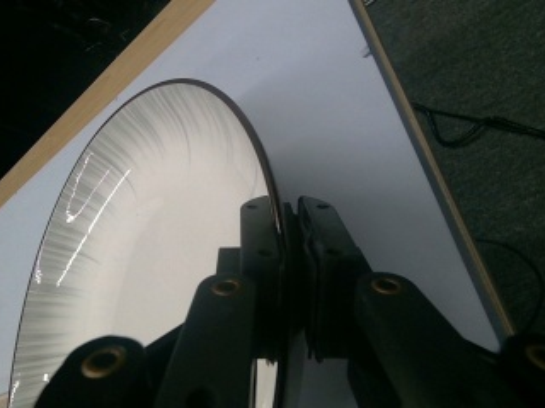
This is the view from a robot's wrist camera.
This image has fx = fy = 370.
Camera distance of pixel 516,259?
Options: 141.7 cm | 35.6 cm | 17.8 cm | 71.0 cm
71.0 cm
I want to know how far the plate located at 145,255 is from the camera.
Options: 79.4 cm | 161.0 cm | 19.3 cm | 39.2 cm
19.3 cm
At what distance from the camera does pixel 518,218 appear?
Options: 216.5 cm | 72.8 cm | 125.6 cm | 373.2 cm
72.8 cm
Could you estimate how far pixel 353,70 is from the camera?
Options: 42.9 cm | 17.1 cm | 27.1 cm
17.1 cm
